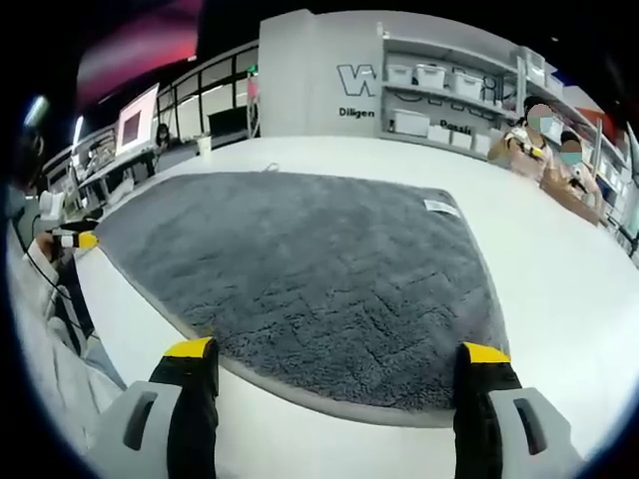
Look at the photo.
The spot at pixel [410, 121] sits 184.8 cm from the camera.
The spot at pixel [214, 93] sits 286.0 cm from the camera.
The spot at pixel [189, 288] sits 14.5 cm from the camera.
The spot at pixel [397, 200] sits 27.9 cm from the camera.
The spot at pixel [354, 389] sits 9.0 cm from the camera.
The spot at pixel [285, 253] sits 18.3 cm from the camera.
